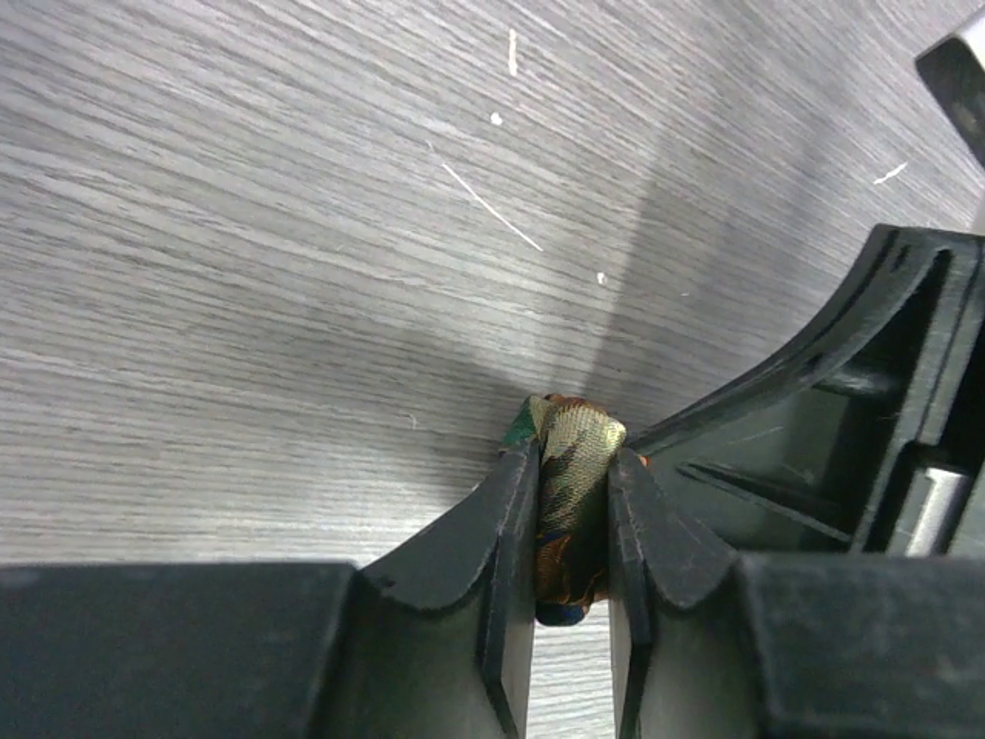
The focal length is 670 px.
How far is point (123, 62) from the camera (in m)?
0.128
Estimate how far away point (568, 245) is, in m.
0.196
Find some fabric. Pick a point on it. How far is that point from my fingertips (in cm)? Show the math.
Where the fingertips would meet: at (568, 453), depth ≈ 14.9 cm
Fabric: at (573, 427), depth ≈ 12.6 cm
Forward = object depth - fingertip depth = 12.6 - 14.9 = -2.3 cm
Right of the fingertips ≈ 0.1 cm
Down from the fingertips ≈ -0.8 cm
Total distance = sqrt(forward^2 + right^2 + down^2) = sqrt((-2.3)^2 + 0.1^2 + (-0.8)^2) = 2.4 cm
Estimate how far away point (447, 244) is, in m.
0.173
